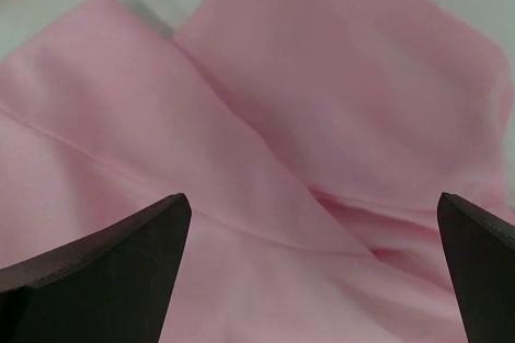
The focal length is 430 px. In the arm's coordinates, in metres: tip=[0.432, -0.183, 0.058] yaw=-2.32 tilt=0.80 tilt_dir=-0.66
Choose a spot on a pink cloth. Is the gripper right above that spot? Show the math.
Pink cloth: pixel (312, 110)
Where the gripper would land: (323, 181)
Error right in the image ~ -0.005 m
Error up in the image ~ 0.032 m
Image right, in the arm's axes = (cos(yaw), sin(yaw)) = (cos(-2.32), sin(-2.32)) = (-0.681, -0.732)
Image up, in the arm's axes = (-sin(yaw), cos(yaw)) = (0.732, -0.681)
Move = error right * image right + error up * image up = -0.005 * (-0.681, -0.732) + 0.032 * (0.732, -0.681) = (0.027, -0.018) m
Goal = tip + move = (0.432, -0.183) + (0.027, -0.018) = (0.459, -0.201) m
Length of the move = sqrt(0.027**2 + (-0.018)**2) = 0.032 m
Lined up (within 0.02 m)? 0.032 >= 0.02, so no
